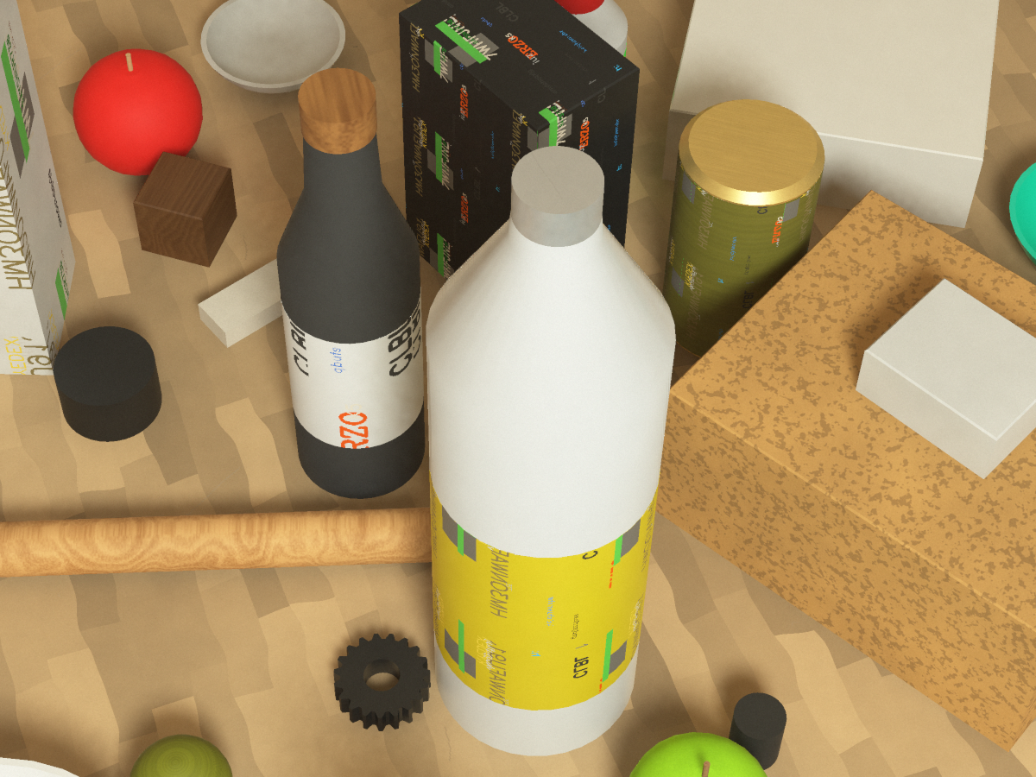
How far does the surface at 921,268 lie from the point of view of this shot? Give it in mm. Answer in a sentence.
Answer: The surface at 921,268 sits about 955 mm away.
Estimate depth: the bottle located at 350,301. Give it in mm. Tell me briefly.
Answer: Close to 874 mm.
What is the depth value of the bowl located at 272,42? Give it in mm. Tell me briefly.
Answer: About 1163 mm.
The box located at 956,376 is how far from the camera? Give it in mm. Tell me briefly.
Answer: Somewhere near 882 mm.
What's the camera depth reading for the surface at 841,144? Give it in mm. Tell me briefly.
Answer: 1064 mm from the camera.
